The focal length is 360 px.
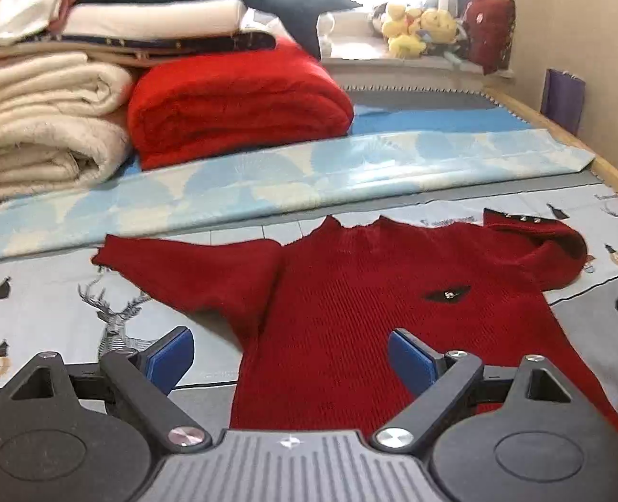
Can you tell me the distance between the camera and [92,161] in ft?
2.534

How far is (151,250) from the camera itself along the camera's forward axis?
59.2 cm

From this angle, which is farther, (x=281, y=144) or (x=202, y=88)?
(x=281, y=144)

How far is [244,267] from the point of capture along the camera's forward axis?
1.751 feet

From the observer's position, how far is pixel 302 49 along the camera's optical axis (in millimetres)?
934

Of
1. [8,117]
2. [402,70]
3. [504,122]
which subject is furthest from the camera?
[402,70]

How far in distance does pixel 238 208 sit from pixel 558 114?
140.5 centimetres

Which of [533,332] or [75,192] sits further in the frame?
[75,192]

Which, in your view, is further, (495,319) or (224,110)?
(224,110)

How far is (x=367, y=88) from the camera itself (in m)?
1.313

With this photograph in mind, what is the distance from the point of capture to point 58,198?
29.77 inches

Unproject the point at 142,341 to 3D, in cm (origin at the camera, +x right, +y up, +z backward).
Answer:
(-23.9, -13.2, -46.6)

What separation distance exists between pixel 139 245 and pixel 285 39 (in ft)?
2.372

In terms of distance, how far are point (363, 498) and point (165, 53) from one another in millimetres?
976

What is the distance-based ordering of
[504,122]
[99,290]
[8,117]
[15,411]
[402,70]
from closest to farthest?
[15,411]
[99,290]
[8,117]
[504,122]
[402,70]

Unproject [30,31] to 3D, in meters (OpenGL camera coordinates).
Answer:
(-0.719, 0.577, -0.578)

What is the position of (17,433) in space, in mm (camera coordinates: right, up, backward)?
(-58, -37, -46)

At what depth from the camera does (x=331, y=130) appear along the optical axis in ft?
2.970

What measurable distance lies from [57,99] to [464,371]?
1007mm

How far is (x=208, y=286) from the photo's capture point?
505mm

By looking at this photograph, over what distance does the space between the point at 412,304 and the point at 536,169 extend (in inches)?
26.10

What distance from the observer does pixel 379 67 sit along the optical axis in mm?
1285

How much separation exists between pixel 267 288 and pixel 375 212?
0.303 metres
